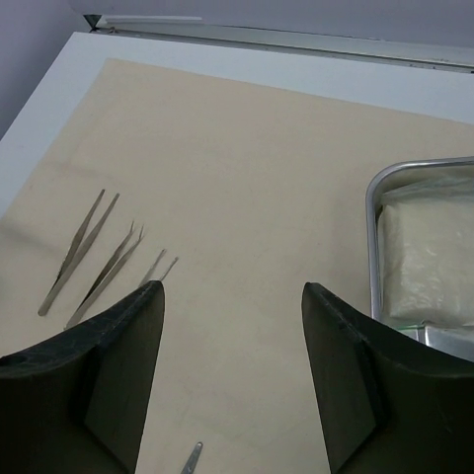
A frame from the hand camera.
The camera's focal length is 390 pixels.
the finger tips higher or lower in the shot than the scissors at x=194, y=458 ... higher
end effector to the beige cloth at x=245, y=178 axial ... 19 centimetres
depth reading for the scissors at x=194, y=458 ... 28 centimetres
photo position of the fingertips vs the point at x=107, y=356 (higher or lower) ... higher
